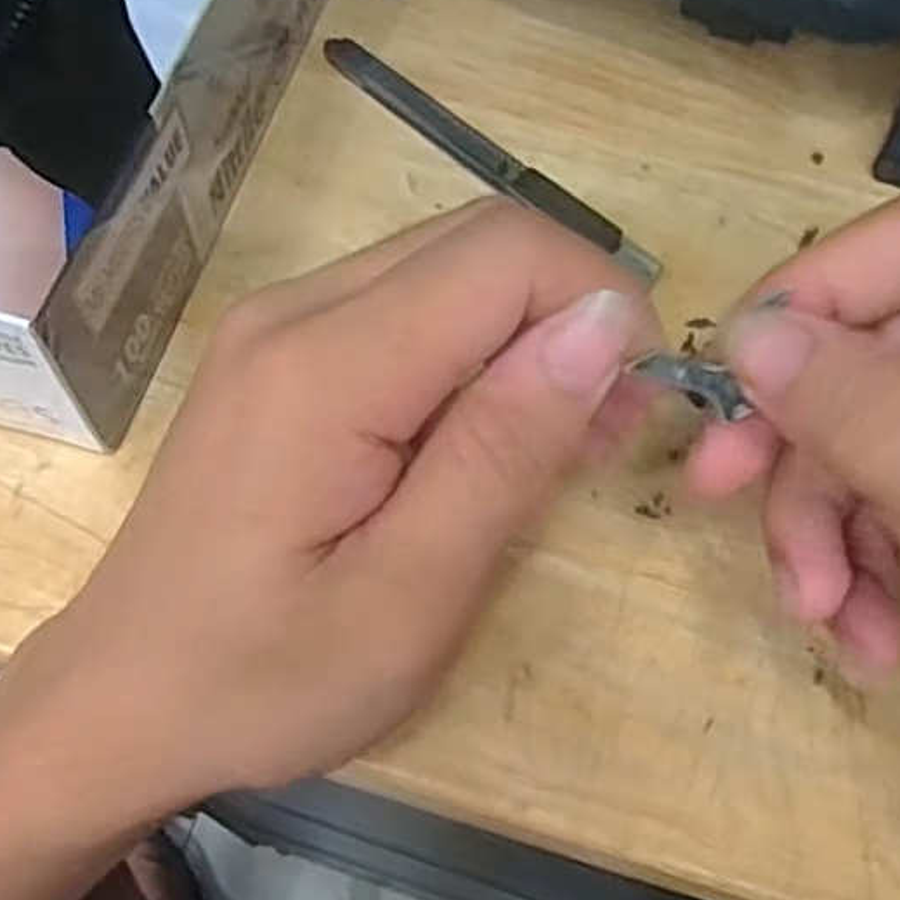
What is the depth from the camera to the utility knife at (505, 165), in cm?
30.5
